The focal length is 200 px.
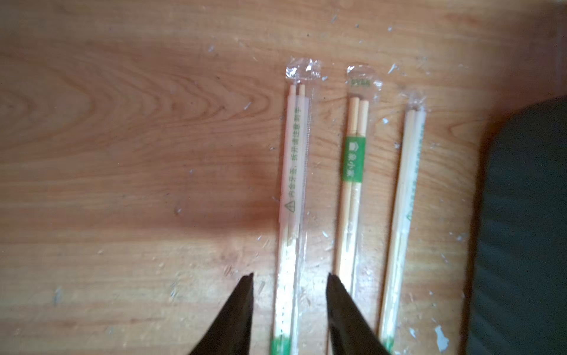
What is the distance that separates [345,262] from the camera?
5.25 inches

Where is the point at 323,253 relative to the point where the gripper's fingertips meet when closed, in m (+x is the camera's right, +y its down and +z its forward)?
(0.026, 0.001, 0.040)

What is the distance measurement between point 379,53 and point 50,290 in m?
0.248

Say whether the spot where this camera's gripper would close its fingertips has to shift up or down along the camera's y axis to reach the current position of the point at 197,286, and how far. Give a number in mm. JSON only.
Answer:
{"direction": "down", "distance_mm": 19}

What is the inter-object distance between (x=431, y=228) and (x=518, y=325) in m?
0.060

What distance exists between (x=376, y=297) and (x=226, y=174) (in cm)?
13.2

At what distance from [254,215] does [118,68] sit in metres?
0.113

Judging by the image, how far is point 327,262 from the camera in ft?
0.447

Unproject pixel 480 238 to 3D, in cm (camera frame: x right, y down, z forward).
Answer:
(13.6, 4.3, 13.8)

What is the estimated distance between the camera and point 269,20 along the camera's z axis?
0.120 meters

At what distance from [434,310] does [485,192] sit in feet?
0.288

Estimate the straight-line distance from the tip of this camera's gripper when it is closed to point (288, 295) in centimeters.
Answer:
4.8

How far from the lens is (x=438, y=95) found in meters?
0.134

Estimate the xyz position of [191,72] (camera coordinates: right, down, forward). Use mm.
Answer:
(-56, -56, 118)

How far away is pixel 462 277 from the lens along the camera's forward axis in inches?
5.80

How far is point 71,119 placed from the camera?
114 mm

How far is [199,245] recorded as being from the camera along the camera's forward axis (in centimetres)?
12.7

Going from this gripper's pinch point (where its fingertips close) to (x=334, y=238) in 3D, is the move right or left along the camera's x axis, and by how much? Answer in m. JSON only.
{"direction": "right", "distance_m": 0.033}

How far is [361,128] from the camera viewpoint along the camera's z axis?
12.6 centimetres

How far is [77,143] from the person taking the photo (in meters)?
0.115

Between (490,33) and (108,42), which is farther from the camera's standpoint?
(490,33)

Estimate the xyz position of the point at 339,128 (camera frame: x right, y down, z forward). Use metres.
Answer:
(0.035, -0.027, 0.130)
